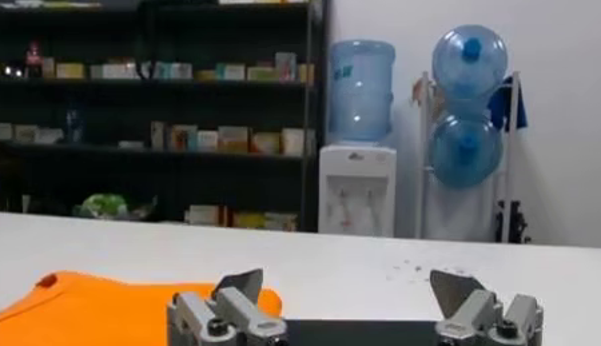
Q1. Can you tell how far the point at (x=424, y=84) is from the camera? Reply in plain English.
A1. The distance from the camera to the point at (x=424, y=84) is 167.8 cm.

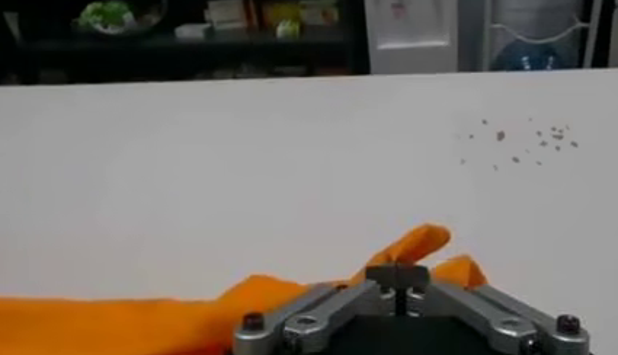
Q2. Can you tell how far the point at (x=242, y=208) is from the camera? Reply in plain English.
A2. The distance from the camera to the point at (x=242, y=208) is 43.8 cm.

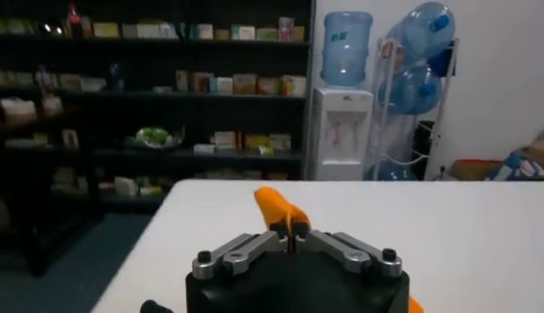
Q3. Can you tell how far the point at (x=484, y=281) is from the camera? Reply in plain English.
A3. The distance from the camera to the point at (x=484, y=281) is 39.9 cm.

